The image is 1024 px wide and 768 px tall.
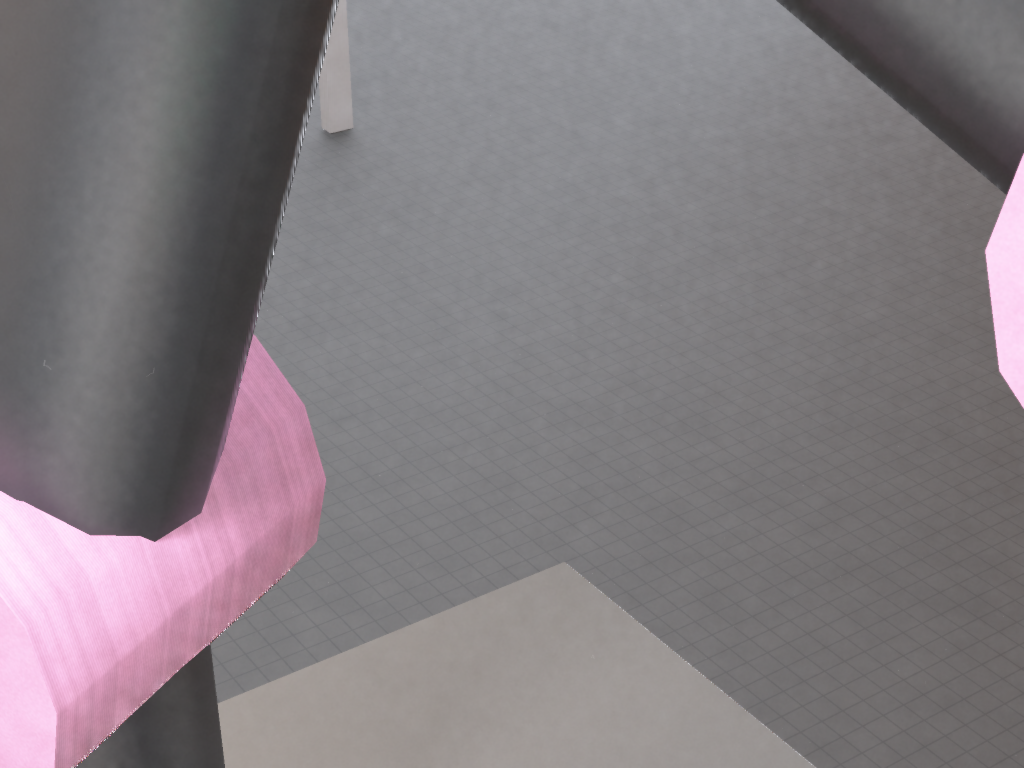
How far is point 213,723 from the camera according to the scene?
43.3 centimetres

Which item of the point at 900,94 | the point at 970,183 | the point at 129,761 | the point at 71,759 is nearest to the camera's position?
the point at 900,94

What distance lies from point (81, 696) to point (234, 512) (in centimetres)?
5.9

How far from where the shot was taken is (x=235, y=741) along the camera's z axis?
0.633 metres

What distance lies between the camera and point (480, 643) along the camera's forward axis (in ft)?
2.237

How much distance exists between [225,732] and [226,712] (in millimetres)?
11

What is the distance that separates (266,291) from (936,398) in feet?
3.663

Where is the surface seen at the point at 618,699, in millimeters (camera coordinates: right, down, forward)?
(40, 118, 652)

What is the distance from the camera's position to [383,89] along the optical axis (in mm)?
3794

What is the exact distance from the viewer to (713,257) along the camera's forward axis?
3.037m

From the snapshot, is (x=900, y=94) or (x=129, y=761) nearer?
(x=900, y=94)

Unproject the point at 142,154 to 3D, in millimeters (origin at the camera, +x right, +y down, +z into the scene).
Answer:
(-65, -40, 305)

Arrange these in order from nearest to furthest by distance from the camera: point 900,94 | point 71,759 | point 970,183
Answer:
1. point 900,94
2. point 71,759
3. point 970,183

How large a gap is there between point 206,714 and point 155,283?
14.4cm

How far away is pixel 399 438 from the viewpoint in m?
2.516

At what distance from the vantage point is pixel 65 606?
1.160 feet

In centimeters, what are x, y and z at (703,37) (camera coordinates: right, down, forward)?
(45.0, -81.4, 408.4)

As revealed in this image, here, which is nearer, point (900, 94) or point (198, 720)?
point (900, 94)

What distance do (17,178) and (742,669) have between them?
5.963 ft

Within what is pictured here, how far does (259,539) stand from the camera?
40.7cm

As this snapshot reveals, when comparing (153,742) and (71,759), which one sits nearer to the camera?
(71,759)

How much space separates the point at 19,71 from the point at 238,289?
0.064 m

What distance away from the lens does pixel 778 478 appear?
2414mm
